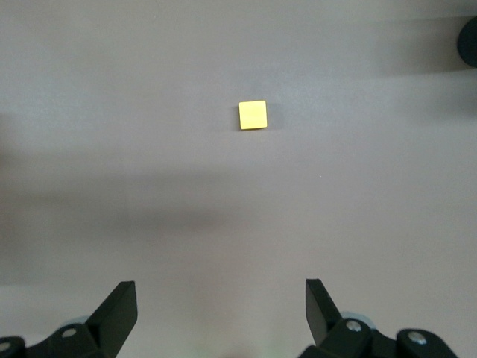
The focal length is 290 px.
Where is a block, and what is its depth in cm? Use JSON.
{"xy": [252, 115], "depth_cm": 54.3}
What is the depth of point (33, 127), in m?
0.60
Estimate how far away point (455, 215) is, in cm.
60.6
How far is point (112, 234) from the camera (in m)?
0.64
